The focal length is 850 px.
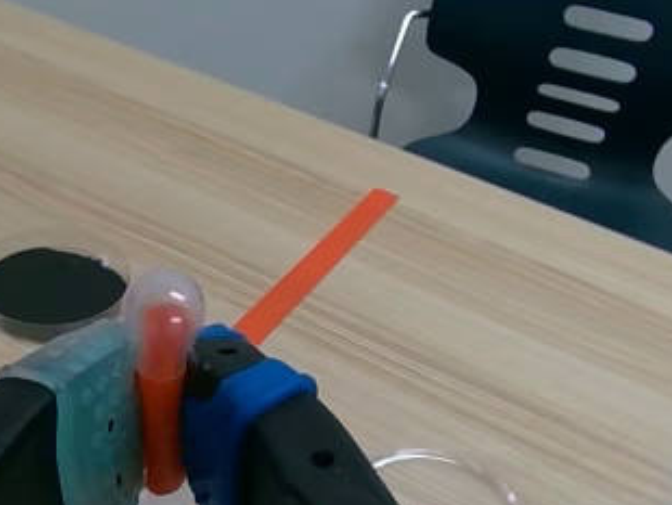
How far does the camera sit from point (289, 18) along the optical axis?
1265 millimetres

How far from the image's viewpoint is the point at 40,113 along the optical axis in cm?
62.9

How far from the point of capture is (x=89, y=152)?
1.965ft

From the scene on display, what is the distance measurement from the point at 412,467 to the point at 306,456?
0.35 metres

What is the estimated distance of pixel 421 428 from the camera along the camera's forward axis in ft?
1.45

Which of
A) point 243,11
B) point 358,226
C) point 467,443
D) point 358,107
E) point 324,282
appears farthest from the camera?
point 358,107

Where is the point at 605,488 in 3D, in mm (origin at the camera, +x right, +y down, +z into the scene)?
(135, 119, 432)

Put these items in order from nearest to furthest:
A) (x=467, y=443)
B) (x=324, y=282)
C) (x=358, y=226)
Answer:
(x=467, y=443), (x=324, y=282), (x=358, y=226)

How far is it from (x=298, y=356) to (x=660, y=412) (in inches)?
8.01

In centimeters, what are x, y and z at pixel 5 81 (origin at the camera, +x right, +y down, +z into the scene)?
(-26.0, -13.5, 66.0)

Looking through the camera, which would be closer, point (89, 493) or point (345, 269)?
point (89, 493)

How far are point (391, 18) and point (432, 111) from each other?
0.16 metres

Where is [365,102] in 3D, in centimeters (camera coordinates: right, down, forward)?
(4.2, -23.1, 136.8)

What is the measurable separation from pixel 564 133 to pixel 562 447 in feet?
2.91

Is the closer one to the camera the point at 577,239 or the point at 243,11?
the point at 577,239

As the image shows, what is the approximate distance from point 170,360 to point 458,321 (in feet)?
1.38

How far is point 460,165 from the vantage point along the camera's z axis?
1.26 m

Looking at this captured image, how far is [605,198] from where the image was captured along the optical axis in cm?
124.8

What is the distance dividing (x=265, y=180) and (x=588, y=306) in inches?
9.08

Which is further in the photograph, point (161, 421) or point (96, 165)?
point (96, 165)

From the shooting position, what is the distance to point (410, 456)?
1.394 ft

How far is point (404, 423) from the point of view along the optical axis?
443 millimetres

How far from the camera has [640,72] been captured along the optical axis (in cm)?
117.0
